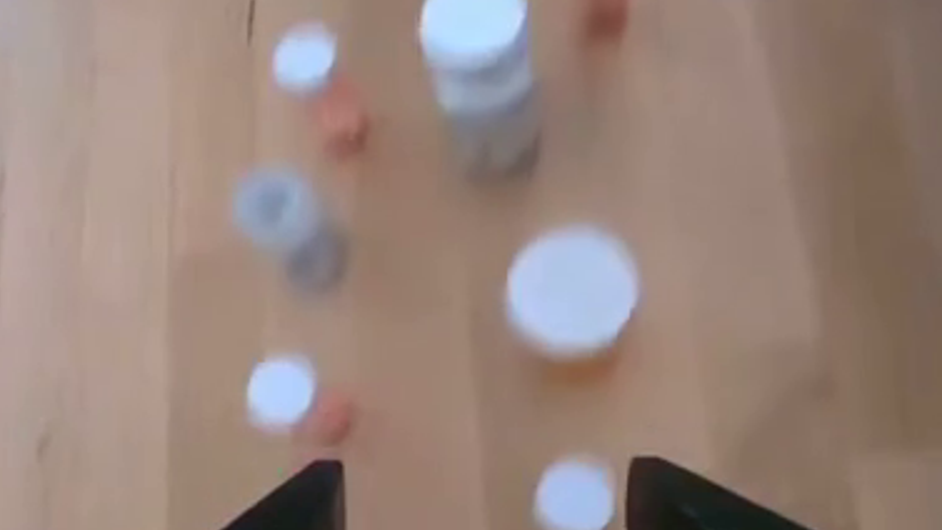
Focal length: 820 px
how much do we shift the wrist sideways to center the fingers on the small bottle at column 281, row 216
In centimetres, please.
6.2 cm left

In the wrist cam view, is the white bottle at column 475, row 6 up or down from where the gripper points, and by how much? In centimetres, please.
7.2 cm up

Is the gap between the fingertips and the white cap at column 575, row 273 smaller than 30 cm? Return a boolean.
True

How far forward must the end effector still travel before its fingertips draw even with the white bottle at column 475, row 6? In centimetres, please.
About 22.3 cm

